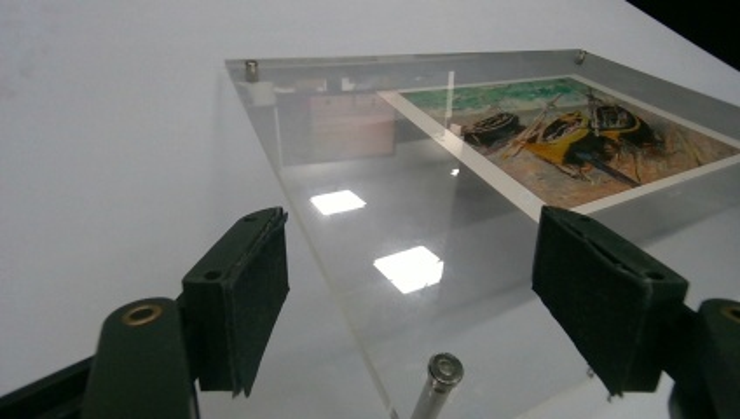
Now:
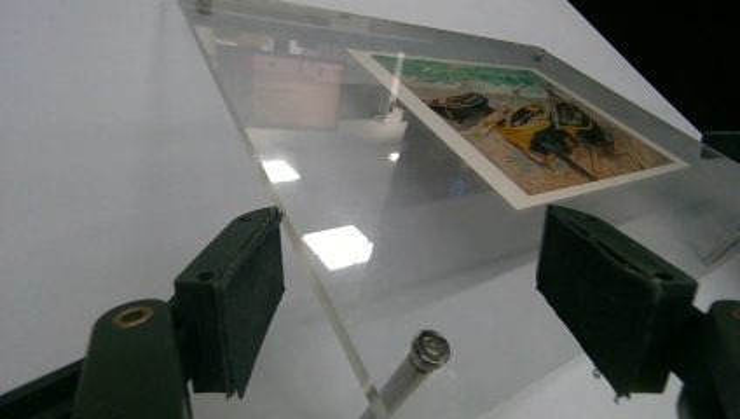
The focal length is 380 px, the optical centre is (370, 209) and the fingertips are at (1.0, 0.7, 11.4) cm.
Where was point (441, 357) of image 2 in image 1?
[454, 377]
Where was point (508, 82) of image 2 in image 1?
[543, 95]
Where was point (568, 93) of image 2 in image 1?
[611, 94]
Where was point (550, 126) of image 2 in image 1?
[588, 134]
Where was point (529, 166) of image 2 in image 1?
[561, 181]
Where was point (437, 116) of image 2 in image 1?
[464, 143]
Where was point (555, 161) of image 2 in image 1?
[592, 171]
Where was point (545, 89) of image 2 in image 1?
[584, 95]
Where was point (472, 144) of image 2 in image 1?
[499, 166]
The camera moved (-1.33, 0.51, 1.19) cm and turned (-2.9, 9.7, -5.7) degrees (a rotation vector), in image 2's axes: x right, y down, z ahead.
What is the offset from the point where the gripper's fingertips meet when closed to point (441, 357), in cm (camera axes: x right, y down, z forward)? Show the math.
In image 1: (454, 377)
Lens distortion: small
With the camera's turn undone = (454, 377) rotated by (2.9, -9.7, 5.7) degrees = (372, 356)
Shift in x = 372 - 441 = -69 px
Pixels from centre = 372 - 370 = 2 px
Depth = (focal length * move right - pixels from centre * move ahead) / shift = (380 * (-1.33) - 2 * 1.19) / (-69) = (-505.4 - 2.38) / (-69) = -507.78 / (-69) = 7.4 cm
Right of the camera = (x - centre x) * depth / focal length = (441 - 370) * 7.4 / 380 = 1.4 cm
Down from the camera = (y - centre y) * depth / focal length = (357 - 209) * 7.4 / 380 = 2.9 cm
Offset = (right, down, depth) - fingertips = (1.4, 2.9, 7.4) - (1.0, 0.7, 11.4) = (0.4, 2.2, -4.0) cm
Between the fingers? maybe
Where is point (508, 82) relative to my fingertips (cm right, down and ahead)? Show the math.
In image 1: (543, 95)
Lens distortion: small
With the camera's turn undone = (543, 95) rotated by (2.9, -9.7, 5.7) degrees = (483, 95)
Shift in x = 483 - 508 = -25 px
Pixels from centre = 483 - 370 = 113 px
Depth = (focal length * move right - pixels from centre * move ahead) / shift = (380 * (-1.33) - 113 * 1.19) / (-25) = (-505.4 - 134.47) / (-25) = -639.87 / (-25) = 25.6 cm
Right of the camera = (x - centre x) * depth / focal length = (508 - 370) * 25.6 / 380 = 9.3 cm
Down from the camera = (y - centre y) * depth / focal length = (82 - 209) * 25.6 / 380 = -8.6 cm
Offset = (right, down, depth) - fingertips = (9.3, -8.6, 25.6) - (1.0, 0.7, 11.4) = (8.3, -9.3, 14.2) cm
Between the fingers? no
